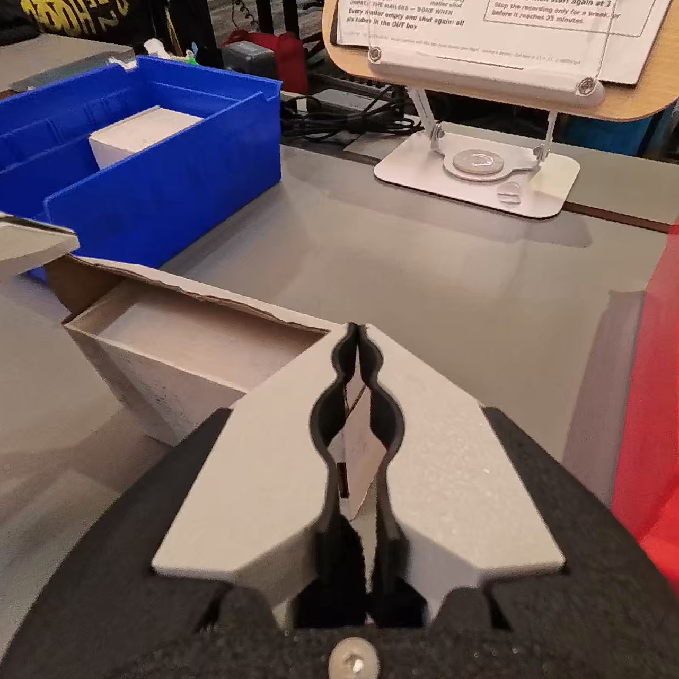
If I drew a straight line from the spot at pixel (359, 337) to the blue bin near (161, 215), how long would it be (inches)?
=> 13.4 inches
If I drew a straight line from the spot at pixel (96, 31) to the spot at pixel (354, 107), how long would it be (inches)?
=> 31.5 inches
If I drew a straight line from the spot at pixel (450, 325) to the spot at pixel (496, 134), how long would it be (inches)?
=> 16.0 inches
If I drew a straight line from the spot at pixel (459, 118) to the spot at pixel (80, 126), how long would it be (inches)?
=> 64.6 inches
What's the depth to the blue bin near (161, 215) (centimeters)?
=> 40.4 centimeters
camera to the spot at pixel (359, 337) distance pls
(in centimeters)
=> 12.6 centimeters
